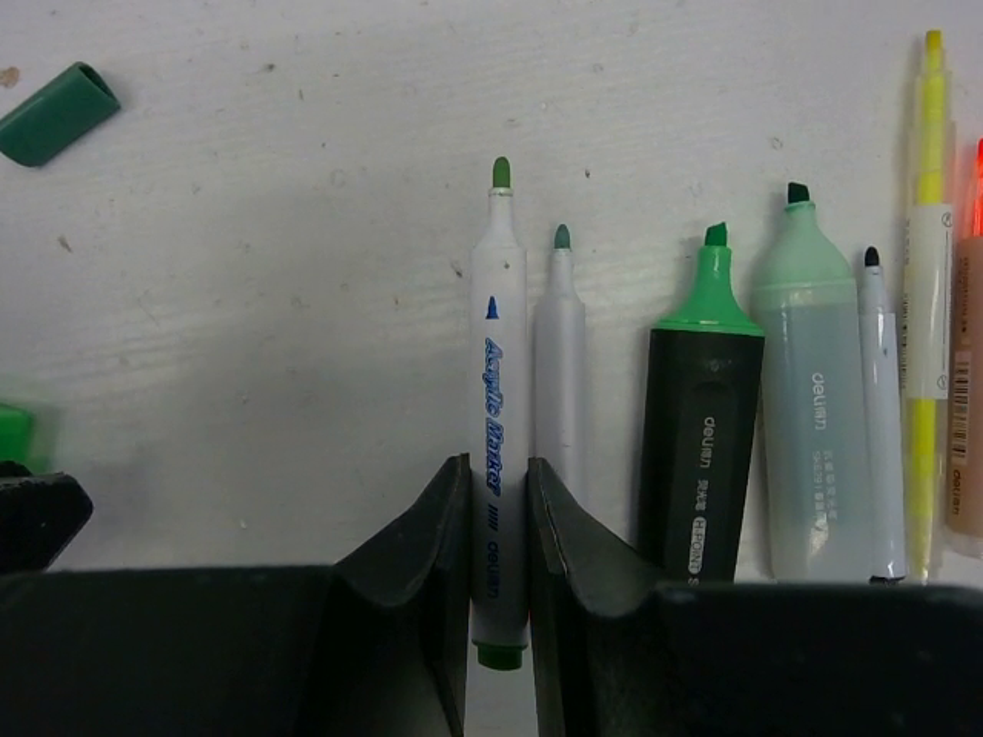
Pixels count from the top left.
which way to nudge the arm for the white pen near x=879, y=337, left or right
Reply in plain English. right
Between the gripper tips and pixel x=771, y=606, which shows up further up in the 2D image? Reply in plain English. In the 2D image, the gripper tips appear further up.
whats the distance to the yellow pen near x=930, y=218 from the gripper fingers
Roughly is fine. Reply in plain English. The fingertips are 12 cm from the yellow pen near x=930, y=218.
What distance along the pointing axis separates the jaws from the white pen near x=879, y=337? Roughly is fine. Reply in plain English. 2 cm more.
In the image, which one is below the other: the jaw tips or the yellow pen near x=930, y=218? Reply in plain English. The jaw tips appear below the yellow pen near x=930, y=218 in the image.
